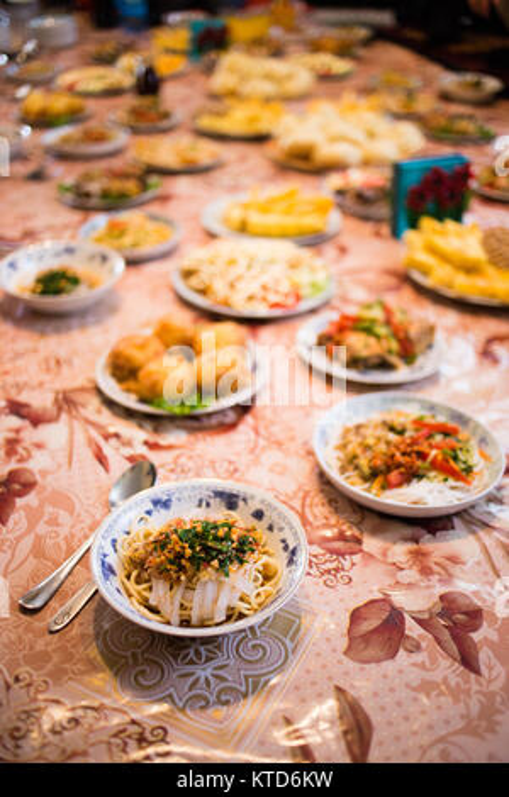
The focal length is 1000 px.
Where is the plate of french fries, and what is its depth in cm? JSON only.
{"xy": [275, 216], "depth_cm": 142.2}
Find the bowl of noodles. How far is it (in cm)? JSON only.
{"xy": [199, 557], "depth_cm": 81.9}
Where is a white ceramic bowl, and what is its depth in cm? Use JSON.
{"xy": [190, 509], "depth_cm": 90.0}
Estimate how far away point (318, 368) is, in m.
1.120
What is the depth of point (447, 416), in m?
1.012
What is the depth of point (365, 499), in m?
0.925
